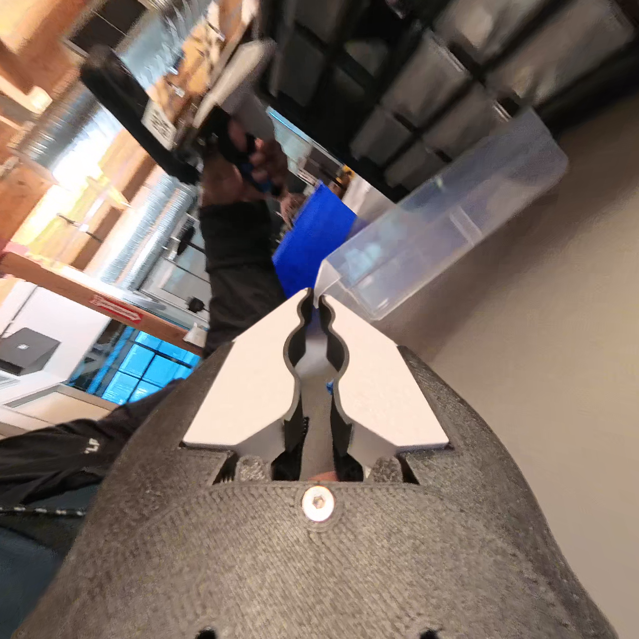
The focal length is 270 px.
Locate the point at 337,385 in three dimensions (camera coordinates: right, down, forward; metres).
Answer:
(0.005, 0.020, 0.081)

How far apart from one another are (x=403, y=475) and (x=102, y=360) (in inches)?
249.98

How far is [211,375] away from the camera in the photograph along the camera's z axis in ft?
0.269

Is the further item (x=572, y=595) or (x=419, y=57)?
(x=419, y=57)

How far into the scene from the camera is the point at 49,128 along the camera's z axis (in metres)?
1.941

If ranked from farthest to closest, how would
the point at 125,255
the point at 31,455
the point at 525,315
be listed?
the point at 125,255 > the point at 31,455 > the point at 525,315

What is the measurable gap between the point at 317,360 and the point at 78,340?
15.235ft

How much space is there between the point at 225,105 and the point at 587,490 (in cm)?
32.8

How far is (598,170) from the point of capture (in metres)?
0.141

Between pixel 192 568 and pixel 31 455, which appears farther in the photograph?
pixel 31 455

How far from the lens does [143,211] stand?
13.563ft

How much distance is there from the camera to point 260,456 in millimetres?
68

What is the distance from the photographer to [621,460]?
85 mm

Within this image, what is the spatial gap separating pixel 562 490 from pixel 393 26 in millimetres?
265

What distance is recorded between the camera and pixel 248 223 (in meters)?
0.347

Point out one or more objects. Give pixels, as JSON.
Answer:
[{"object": "clear drawer", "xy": [449, 222]}]

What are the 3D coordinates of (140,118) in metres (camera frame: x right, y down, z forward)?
(-0.176, -0.198, 0.264)

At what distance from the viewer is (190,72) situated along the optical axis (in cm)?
382.8
